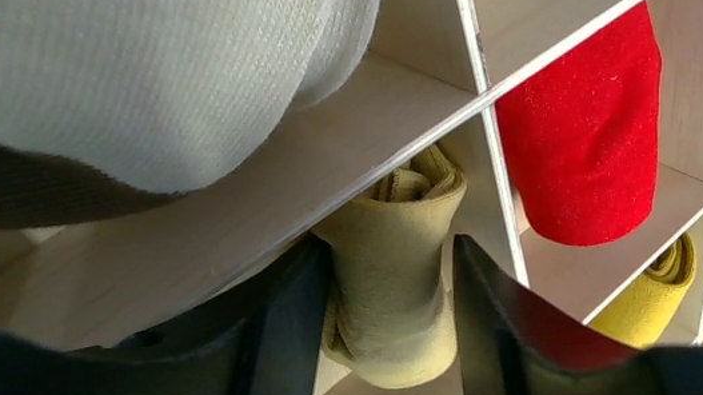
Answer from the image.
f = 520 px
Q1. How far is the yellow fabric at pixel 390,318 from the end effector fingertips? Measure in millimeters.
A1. About 24 millimeters straight-line.

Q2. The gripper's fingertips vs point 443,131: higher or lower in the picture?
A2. In the picture, the gripper's fingertips appear lower than point 443,131.

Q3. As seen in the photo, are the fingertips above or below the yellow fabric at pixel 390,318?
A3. In the photo, the fingertips are above the yellow fabric at pixel 390,318.

